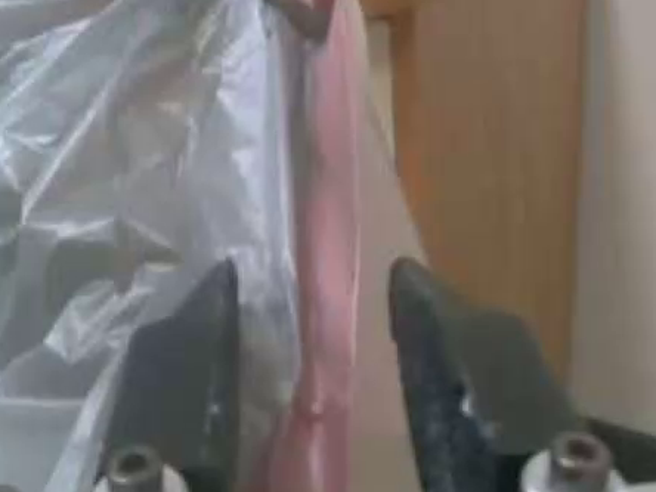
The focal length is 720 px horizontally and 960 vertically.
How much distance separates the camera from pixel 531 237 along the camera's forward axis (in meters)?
0.543

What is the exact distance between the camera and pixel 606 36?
1.991 ft

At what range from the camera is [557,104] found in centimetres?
55.9

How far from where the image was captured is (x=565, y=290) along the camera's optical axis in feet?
2.142

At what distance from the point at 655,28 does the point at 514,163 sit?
0.614ft

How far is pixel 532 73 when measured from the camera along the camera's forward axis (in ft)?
1.626

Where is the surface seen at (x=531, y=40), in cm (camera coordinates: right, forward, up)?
(13.0, 48.7, 9.9)

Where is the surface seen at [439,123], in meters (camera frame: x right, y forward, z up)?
(0.054, 0.371, 0.046)

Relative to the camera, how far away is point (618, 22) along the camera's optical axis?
0.600 meters

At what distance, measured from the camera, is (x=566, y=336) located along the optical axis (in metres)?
0.683

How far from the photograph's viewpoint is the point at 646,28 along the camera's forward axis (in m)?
0.591

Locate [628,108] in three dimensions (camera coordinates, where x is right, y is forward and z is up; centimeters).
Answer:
(24.3, 61.7, 8.3)

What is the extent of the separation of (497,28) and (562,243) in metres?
0.236

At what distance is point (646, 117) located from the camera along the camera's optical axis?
61.2 centimetres
